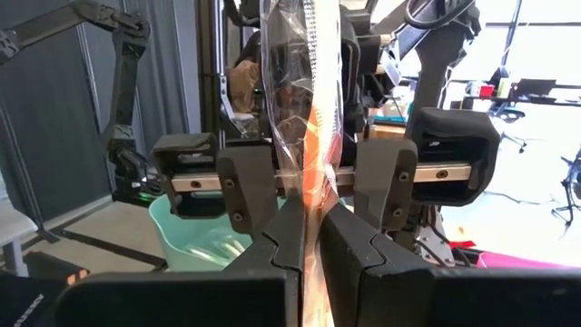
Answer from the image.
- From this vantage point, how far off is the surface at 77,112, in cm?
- 206.9 cm
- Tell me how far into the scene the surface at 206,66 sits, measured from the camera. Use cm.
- 51.5 cm
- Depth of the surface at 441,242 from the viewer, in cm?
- 50.7 cm
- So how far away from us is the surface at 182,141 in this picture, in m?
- 0.166 m
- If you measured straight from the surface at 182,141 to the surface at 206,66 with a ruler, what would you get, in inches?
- 15.4 in
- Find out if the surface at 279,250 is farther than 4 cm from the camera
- yes
